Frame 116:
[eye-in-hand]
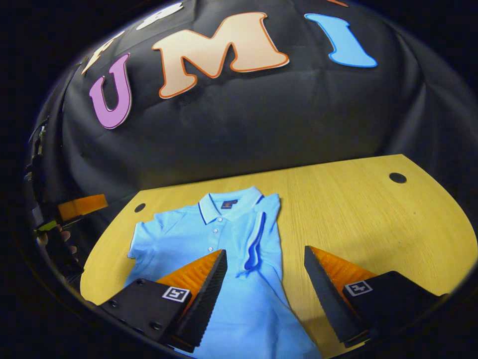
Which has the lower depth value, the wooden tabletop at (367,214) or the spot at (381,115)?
wooden tabletop at (367,214)
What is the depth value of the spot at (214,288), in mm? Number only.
91
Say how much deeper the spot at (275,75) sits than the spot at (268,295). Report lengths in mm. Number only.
142
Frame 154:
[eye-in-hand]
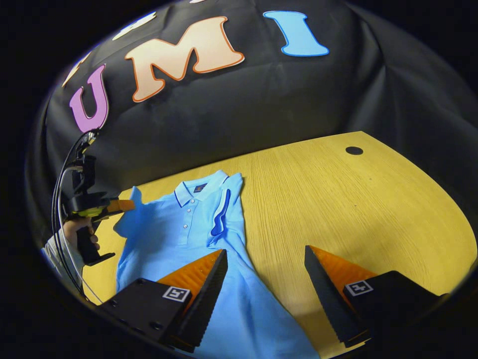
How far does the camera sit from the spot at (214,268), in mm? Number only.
106
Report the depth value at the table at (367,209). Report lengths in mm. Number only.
210
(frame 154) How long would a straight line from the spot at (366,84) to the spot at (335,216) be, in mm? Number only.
597
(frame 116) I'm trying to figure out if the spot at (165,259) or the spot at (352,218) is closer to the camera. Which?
spot at (352,218)
